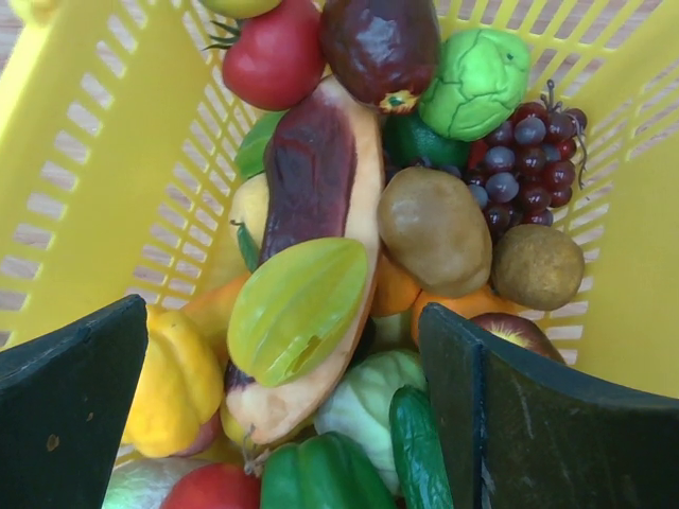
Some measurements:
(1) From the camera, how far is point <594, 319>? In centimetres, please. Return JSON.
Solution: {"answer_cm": 26.7}
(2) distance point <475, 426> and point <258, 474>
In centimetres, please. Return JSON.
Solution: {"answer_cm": 20.5}
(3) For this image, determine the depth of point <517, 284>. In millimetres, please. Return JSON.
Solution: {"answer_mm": 283}
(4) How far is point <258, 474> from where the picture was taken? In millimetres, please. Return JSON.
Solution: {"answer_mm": 266}
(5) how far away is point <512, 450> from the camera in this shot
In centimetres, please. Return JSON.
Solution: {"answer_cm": 8.4}
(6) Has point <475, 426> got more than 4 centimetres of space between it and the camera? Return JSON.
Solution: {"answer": true}
